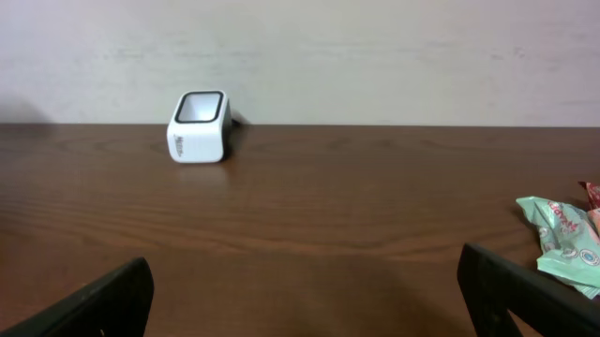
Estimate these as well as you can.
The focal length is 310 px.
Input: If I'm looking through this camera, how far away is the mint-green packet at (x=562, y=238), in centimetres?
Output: Approximately 29.3 cm.
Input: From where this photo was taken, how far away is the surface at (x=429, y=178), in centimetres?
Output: That's 43.4 cm.
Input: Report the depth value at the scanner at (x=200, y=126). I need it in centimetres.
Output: 46.1 cm.
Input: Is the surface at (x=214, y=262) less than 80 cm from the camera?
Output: Yes.
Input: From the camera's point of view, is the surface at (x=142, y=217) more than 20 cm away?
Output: Yes.
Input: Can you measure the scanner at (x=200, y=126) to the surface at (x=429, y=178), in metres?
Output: Around 0.347 m.
